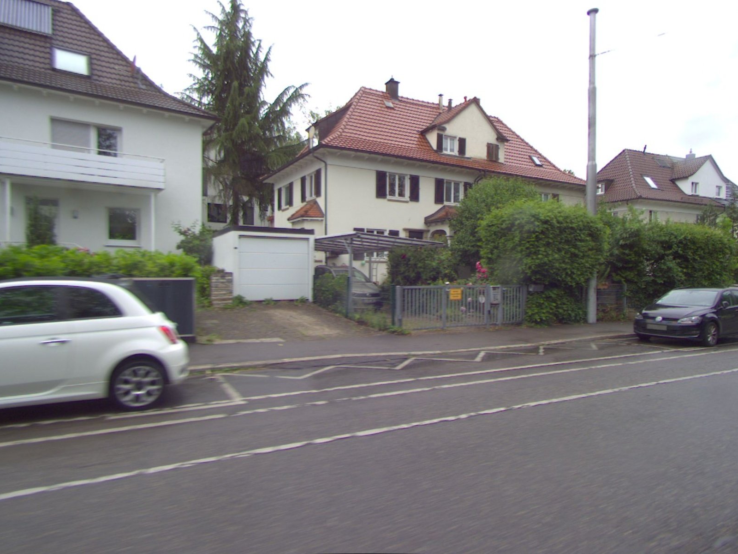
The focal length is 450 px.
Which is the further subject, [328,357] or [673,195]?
[673,195]

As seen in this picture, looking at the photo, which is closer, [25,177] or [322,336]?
[322,336]

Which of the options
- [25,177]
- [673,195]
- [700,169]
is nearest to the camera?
[25,177]

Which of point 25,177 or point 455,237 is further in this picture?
point 455,237

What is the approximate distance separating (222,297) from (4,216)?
276 inches

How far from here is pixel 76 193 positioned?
52.2 ft

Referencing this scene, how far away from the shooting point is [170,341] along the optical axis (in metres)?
5.67

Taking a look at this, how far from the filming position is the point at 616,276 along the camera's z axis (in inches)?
648

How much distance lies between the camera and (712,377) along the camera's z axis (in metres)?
7.18

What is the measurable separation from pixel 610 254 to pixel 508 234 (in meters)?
5.17

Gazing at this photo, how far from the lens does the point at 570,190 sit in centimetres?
2990

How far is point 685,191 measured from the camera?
120 feet

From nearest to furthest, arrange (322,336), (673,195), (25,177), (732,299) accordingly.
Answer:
1. (322,336)
2. (732,299)
3. (25,177)
4. (673,195)

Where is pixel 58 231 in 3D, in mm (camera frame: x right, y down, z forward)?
(-10655, -1486, 15656)

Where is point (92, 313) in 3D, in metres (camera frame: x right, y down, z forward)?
(-3.13, 0.39, 5.15)

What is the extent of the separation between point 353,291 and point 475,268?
9245 mm

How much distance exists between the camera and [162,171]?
1746cm

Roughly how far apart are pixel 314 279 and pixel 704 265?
15.8 m

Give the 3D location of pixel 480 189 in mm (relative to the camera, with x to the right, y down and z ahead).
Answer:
(5138, -3871, 20865)

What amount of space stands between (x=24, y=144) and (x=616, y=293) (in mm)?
20173

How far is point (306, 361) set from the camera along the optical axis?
26.5 feet

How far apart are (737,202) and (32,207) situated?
155ft

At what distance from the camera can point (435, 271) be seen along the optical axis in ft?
49.5
